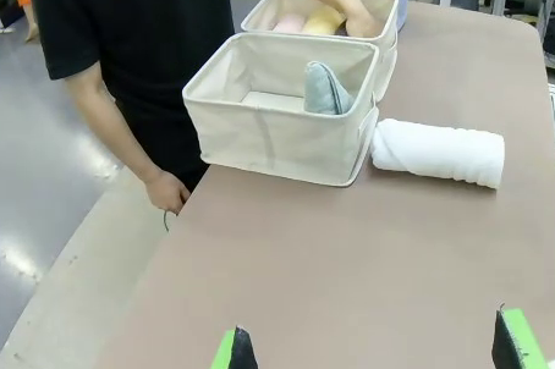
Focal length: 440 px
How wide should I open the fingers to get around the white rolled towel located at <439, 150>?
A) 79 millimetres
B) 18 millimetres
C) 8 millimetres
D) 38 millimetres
A)
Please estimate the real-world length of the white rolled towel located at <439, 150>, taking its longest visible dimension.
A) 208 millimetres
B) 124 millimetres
A)
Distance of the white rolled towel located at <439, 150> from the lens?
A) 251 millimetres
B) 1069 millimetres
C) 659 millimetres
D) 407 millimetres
C)
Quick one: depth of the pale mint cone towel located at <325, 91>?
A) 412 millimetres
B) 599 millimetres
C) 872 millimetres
B)
